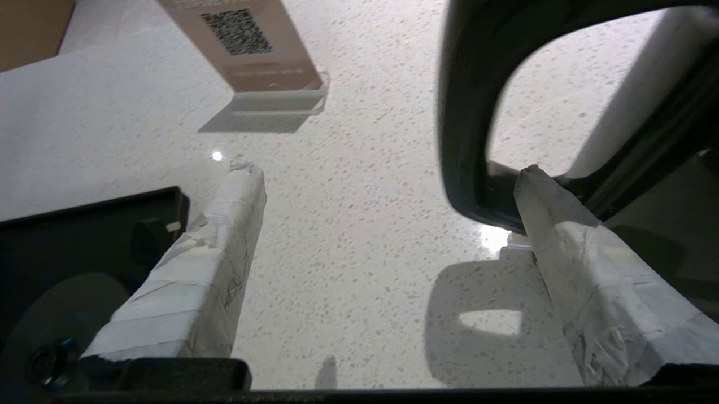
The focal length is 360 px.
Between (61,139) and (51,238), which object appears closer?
(51,238)

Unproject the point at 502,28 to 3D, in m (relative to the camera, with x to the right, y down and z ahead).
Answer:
(0.033, -0.039, 0.083)

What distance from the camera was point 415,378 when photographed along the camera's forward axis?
22.7 centimetres

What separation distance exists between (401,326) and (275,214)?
5.36 inches

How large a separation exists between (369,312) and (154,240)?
174mm

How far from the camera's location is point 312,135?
32.7 cm

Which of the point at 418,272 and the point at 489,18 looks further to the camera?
the point at 418,272

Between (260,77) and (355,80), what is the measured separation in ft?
0.29

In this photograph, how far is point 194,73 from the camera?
0.41 meters

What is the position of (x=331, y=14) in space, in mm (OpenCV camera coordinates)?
(-29, -196, 384)

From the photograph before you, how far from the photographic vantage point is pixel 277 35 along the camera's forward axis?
0.952 ft

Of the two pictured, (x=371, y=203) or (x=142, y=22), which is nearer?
(x=371, y=203)

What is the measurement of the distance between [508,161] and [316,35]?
23.7 centimetres

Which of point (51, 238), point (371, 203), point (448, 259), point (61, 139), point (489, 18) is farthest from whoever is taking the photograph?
point (61, 139)

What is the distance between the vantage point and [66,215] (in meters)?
0.36

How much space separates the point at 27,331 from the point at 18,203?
18.0 centimetres

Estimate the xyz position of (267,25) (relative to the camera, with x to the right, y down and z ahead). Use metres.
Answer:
(-0.071, -0.136, 0.282)

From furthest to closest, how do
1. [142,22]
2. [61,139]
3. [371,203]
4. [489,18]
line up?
[142,22], [61,139], [371,203], [489,18]

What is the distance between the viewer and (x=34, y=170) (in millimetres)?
415

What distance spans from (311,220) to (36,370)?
229mm

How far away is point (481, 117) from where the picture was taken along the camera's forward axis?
110 millimetres

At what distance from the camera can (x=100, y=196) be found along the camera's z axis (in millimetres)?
371

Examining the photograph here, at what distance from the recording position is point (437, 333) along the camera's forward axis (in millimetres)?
234
